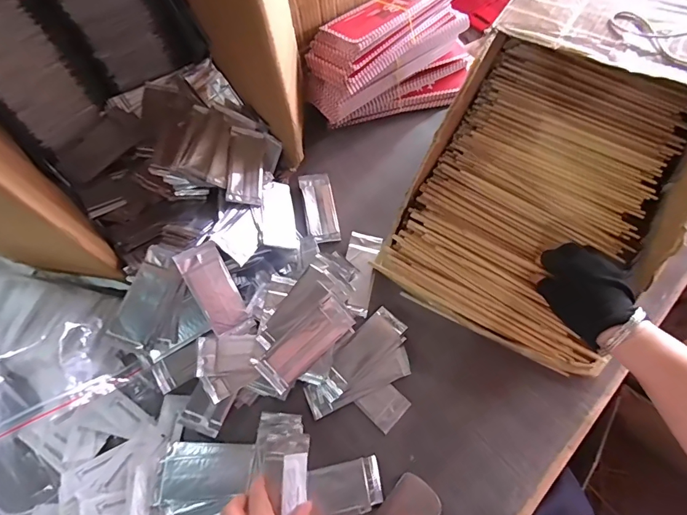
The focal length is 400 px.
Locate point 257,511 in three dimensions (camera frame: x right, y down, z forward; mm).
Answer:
(-81, 244, 398)

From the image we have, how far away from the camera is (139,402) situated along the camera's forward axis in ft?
1.73

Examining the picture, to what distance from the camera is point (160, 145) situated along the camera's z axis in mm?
590

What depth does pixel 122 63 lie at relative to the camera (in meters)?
0.63

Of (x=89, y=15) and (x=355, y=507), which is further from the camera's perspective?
(x=89, y=15)

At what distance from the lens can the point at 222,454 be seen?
1.583 ft

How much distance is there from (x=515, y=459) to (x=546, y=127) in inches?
17.02

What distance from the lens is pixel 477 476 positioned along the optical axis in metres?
0.45

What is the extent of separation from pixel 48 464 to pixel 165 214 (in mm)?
326

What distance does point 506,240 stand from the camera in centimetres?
50.8

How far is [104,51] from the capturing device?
0.61 metres

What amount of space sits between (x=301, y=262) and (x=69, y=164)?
0.35 meters

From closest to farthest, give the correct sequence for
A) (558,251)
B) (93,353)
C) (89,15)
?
1. (558,251)
2. (93,353)
3. (89,15)

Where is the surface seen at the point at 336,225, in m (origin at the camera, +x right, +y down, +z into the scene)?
(-0.008, -0.049, 0.615)

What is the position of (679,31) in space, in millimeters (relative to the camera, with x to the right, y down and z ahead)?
(400, -269, 439)

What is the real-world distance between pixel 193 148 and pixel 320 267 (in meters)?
0.24

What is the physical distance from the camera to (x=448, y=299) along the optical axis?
49.9cm

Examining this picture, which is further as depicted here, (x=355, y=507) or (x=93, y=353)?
(x=93, y=353)

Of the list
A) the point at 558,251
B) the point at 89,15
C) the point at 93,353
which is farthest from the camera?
the point at 89,15

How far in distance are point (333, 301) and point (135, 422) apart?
272 mm

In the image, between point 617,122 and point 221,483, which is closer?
point 221,483

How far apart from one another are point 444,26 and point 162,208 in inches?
21.39

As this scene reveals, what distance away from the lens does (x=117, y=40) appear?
610 millimetres
